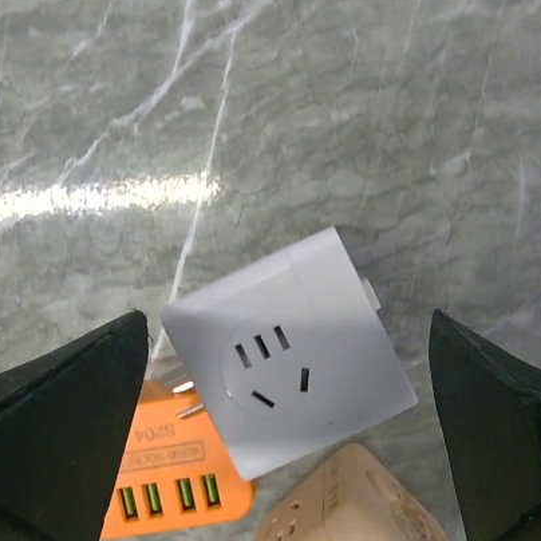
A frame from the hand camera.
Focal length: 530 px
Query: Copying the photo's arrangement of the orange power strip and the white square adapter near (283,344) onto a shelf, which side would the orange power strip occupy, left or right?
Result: Left.
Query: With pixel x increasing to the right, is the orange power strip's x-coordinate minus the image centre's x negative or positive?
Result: Negative.
